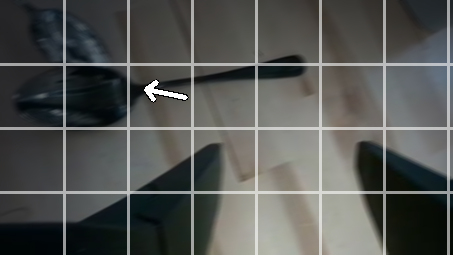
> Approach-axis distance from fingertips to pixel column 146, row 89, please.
4.7 inches
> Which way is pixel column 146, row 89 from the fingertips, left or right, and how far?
3.9 inches left
